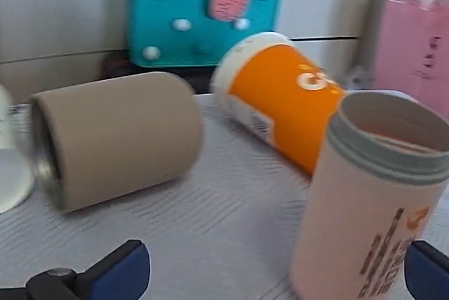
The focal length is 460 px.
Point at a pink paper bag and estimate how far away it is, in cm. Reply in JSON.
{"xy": [434, 48], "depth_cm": 98.4}
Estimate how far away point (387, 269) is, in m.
0.205
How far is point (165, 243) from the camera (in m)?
0.264
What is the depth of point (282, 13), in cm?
114.6
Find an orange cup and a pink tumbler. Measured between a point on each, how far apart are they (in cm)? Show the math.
Orange cup: pixel (265, 84), depth ≈ 35.0 cm
Pink tumbler: pixel (387, 158), depth ≈ 17.7 cm
Offset in the image plane ≈ 7.2 cm
Depth offset = 35.0 - 17.7 = 17.3 cm
Straight-line distance = sqrt(offset in the image plane^2 + depth offset^2) = sqrt(7.2^2 + 17.3^2) = 18.7 cm
